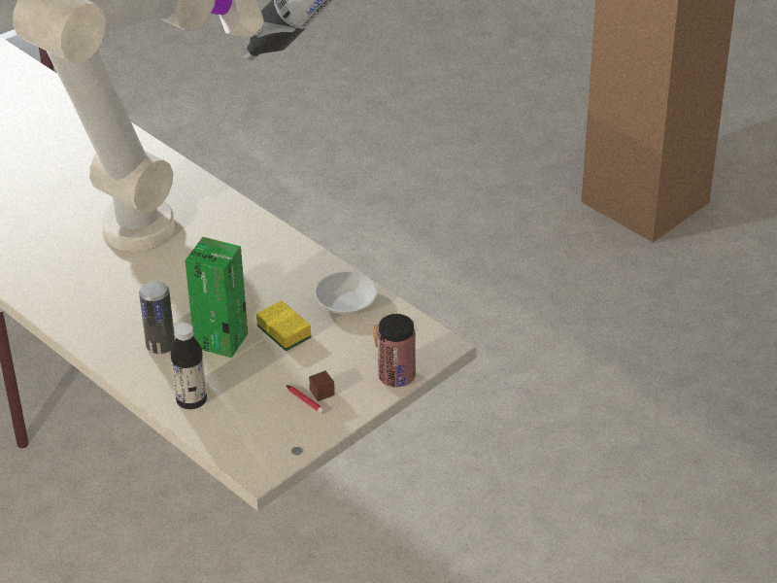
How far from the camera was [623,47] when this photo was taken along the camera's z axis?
4.748 m

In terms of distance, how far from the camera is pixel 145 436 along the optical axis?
4.491m

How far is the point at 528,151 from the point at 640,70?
0.677m

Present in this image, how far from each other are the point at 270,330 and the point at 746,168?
233.6cm

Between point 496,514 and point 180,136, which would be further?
point 180,136

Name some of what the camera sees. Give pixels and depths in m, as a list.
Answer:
- bottle (285,17): 3.670 m

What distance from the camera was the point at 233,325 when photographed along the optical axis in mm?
3284

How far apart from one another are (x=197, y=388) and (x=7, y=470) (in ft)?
4.515

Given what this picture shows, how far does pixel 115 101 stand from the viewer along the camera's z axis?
3319 millimetres

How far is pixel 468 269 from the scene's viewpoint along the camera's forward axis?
495.4 centimetres

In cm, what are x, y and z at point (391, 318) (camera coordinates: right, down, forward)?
(0.6, 4.6, 320.3)

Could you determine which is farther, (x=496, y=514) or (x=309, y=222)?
(x=309, y=222)

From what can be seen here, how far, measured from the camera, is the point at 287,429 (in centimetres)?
317.4

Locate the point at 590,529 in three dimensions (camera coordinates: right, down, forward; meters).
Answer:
(0.461, 0.544, 4.249)

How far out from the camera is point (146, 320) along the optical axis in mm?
3272

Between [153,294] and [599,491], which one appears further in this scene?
[599,491]

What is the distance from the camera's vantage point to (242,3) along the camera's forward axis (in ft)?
11.728

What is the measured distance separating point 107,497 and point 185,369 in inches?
50.22
